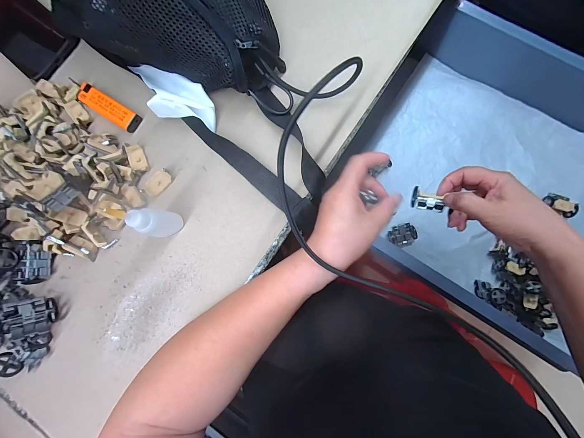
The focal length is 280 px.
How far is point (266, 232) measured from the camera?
0.970ft

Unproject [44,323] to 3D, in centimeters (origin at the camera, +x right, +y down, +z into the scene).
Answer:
(-27.4, 11.6, 30.5)

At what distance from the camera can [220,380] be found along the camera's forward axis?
0.247 metres

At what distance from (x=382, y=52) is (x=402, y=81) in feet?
1.003

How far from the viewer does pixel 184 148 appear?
0.318 metres

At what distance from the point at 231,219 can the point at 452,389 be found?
0.247 m

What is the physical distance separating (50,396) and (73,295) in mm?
113

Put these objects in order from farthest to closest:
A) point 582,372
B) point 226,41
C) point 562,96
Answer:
point 562,96 > point 582,372 > point 226,41

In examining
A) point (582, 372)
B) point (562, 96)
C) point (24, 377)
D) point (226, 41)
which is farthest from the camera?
point (562, 96)

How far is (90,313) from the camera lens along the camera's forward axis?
12.02 inches

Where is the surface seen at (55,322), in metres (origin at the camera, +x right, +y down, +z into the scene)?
(-0.266, 0.117, 0.311)

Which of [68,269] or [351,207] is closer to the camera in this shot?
[351,207]

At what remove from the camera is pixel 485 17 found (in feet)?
1.485

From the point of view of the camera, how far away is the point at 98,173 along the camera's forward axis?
301 mm

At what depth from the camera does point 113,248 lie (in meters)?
0.316

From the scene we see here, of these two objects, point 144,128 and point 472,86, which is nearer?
point 144,128

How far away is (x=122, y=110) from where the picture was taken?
318 mm

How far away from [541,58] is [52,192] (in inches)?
27.87

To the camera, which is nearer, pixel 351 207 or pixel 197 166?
pixel 351 207

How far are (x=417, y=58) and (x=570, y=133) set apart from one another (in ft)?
1.030

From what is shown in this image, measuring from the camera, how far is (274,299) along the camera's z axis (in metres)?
0.251

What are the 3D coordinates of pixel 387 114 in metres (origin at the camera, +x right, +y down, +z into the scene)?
(0.192, -0.211, 0.558)

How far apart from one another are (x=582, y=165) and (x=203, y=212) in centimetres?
67.5
